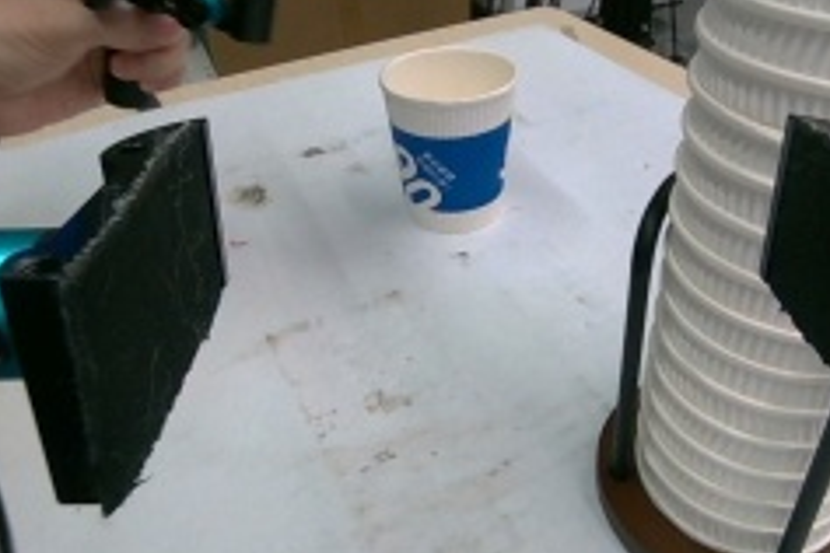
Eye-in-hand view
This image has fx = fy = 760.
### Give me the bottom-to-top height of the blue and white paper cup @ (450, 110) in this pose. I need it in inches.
Approximately 3.6 inches

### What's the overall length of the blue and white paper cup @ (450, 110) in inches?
Approximately 4.3 inches

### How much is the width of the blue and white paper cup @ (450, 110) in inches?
Approximately 2.6 inches

